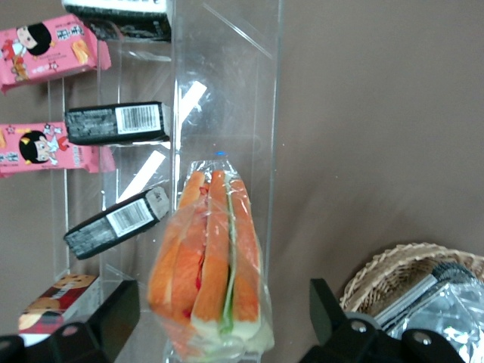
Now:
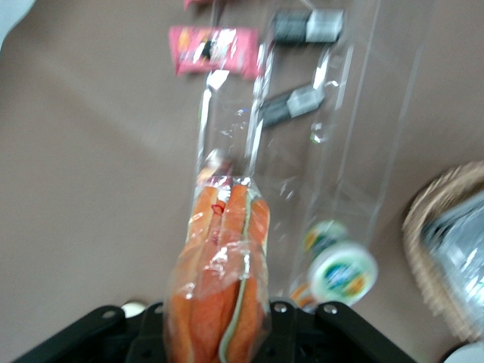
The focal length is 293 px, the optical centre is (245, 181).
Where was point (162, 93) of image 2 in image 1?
[8, 196]
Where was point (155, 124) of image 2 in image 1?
[2, 235]
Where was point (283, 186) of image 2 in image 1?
hidden
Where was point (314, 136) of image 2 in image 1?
hidden
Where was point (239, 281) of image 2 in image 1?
moved
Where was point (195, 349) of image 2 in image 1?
moved
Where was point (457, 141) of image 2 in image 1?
[380, 216]
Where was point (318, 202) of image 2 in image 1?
hidden
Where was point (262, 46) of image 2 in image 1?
hidden
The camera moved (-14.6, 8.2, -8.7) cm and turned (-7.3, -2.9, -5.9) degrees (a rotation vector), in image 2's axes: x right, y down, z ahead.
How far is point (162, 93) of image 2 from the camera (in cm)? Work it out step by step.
In image 1: (8, 196)
Lens distortion: small
With the camera's turn undone = (8, 196) rotated by (7.3, 2.9, 5.9) degrees = (32, 136)
Parallax in x = 32 - 162 = -130 px
Pixels from centre = 32 - 245 = -213 px
Depth = (focal length × move right - pixels from centre × move ahead) / parallax = (293 × (-14.6) - (-213) × (-8.7)) / (-130) = (-4277.8 - 1853.1) / (-130) = -6130.9 / (-130) = 47.2 cm
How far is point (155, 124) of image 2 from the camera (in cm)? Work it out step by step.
In image 1: (2, 235)
Lens distortion: small
With the camera's turn undone = (2, 235) rotated by (7.3, 2.9, 5.9) degrees = (26, 173)
Parallax in x = 26 - 155 = -129 px
Pixels from centre = 26 - 245 = -219 px
Depth = (focal length × move right - pixels from centre × move ahead) / parallax = (293 × (-14.6) - (-219) × (-8.7)) / (-129) = (-4277.8 - 1905.3) / (-129) = -6183.1 / (-129) = 47.9 cm
